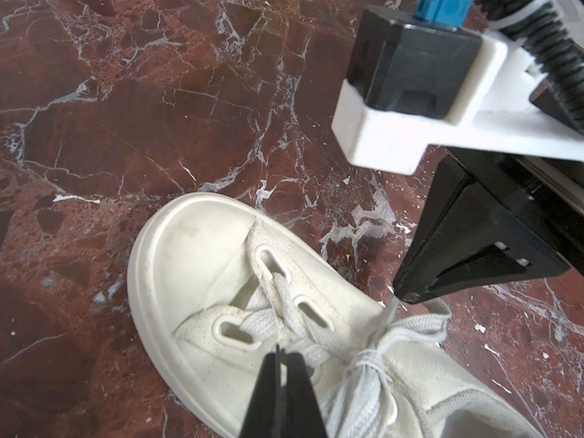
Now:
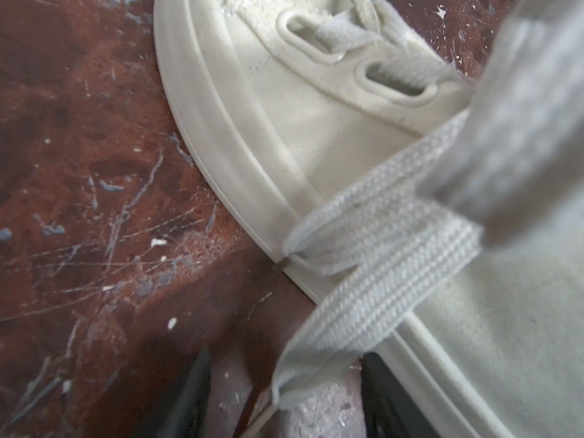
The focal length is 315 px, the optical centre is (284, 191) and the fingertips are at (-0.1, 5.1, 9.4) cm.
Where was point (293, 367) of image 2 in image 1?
out of view
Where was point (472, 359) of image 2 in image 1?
out of view
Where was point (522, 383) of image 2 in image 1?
out of view
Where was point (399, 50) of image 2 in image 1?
[295, 336]
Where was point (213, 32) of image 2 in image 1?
[174, 360]
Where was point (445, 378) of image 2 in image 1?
out of view
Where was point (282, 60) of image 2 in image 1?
[223, 358]
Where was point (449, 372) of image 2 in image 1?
out of view
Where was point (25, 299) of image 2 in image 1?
out of view
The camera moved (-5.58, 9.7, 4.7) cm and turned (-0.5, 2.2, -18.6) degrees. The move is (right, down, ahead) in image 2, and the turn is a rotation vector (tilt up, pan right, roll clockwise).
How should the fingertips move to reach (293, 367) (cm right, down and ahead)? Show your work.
In image 1: out of view, so can't triangulate
Depth ≈ 9.6 cm
Right of the camera ≈ 0.3 cm
Down from the camera ≈ 5.0 cm
From the fingertips = (right, down, depth) - fingertips = (0.3, 5.0, 9.6) - (-0.1, 5.1, 9.4) = (0.4, -0.1, 0.2) cm
Would the fingertips close on that exact spot? yes
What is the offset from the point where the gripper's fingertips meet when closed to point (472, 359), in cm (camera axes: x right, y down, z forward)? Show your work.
In image 1: out of view, so can't triangulate
Depth ≈ 8.8 cm
Right of the camera ≈ 5.3 cm
Down from the camera ≈ 4.4 cm
From the fingertips = (right, down, depth) - fingertips = (5.3, 4.4, 8.8) - (-0.1, 5.1, 9.4) = (5.4, -0.7, -0.6) cm
Would the fingertips close on that exact spot? no
